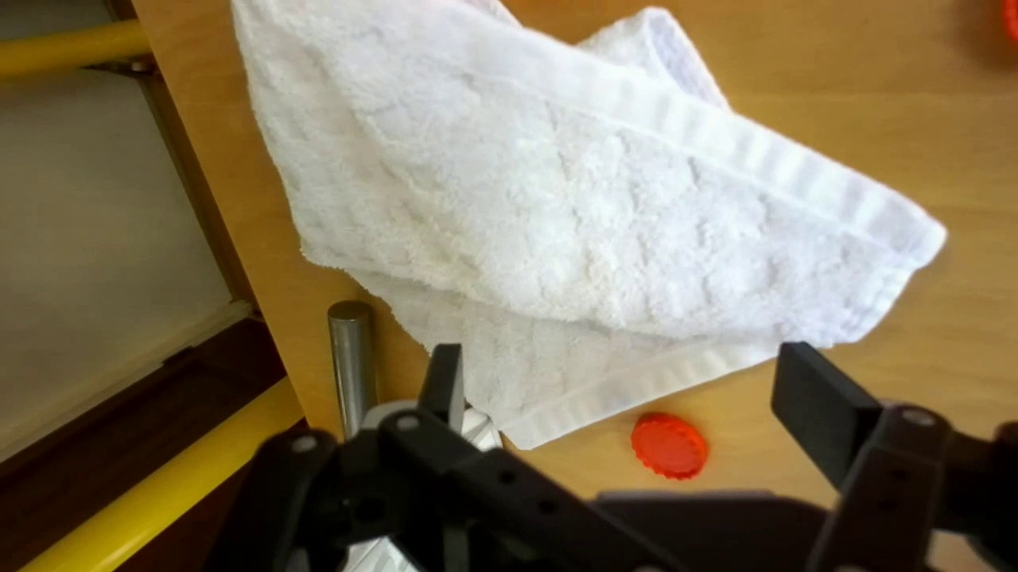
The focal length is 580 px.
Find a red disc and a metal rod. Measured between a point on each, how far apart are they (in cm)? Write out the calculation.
Red disc: at (670, 446), depth ~ 24.8 cm
Metal rod: at (351, 362), depth ~ 31.8 cm
Offset across the image ~ 15.7 cm
Depth offset = 31.8 - 24.8 = 7.0 cm
Distance = sqrt(offset across the image**2 + depth offset**2) = sqrt(15.7**2 + 7.0**2) = 17.2 cm
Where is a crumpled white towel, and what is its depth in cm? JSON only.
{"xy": [557, 199], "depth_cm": 17.5}
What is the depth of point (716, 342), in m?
0.201
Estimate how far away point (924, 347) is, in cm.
17.7
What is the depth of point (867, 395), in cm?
12.9
